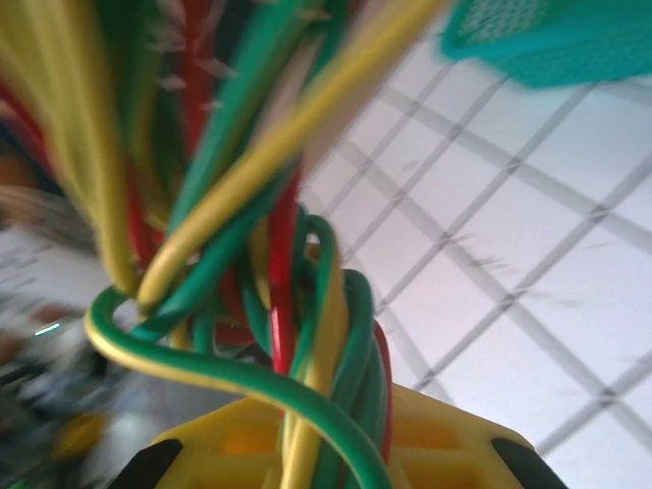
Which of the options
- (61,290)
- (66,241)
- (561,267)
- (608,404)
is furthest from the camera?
(66,241)

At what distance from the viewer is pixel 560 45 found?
310 mm

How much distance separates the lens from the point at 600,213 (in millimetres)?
319

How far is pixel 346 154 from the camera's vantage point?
62.9 cm

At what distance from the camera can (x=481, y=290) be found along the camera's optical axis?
1.209ft

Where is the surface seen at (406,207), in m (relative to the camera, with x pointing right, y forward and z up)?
(0.097, 0.482, 0.050)

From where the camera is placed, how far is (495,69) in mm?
381

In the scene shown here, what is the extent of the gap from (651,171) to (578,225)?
0.06m

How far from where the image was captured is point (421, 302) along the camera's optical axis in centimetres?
41.2

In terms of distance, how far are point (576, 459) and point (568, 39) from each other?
11.43 inches

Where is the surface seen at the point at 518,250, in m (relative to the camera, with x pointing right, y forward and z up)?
(0.172, 0.357, -0.001)

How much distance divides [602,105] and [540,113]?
0.178ft

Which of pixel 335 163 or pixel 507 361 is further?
pixel 335 163

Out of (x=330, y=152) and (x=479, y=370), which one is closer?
(x=479, y=370)

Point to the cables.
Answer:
[275,255]

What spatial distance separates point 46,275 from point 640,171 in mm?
513

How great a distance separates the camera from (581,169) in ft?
1.13

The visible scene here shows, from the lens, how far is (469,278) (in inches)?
15.04
